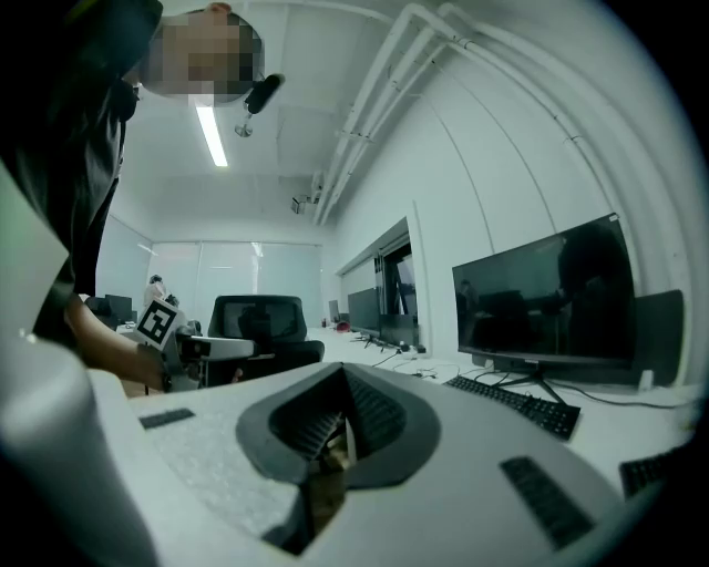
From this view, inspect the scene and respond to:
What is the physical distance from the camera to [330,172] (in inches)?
73.49

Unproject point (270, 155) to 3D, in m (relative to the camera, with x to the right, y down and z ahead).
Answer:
(-1.288, -2.113, 2.222)

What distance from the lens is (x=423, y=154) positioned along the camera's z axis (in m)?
1.014

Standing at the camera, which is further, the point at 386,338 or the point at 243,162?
the point at 243,162

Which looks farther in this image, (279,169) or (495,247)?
(279,169)

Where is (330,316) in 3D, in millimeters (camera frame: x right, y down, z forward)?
(-322, 558, 2861)

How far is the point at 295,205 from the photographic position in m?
2.860

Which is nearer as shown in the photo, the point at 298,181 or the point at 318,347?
the point at 318,347

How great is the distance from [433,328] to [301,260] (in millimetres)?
2535

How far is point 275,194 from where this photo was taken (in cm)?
290.7

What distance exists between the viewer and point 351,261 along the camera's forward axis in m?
2.415

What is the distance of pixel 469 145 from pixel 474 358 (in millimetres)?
1128

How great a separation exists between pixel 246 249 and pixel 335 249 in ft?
5.350

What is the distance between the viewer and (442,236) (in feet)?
3.091

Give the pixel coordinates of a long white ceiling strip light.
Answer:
(213, 136)

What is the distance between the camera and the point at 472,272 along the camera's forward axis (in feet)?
1.853

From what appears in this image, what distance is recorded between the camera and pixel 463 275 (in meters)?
0.604

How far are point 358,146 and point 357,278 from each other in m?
1.724
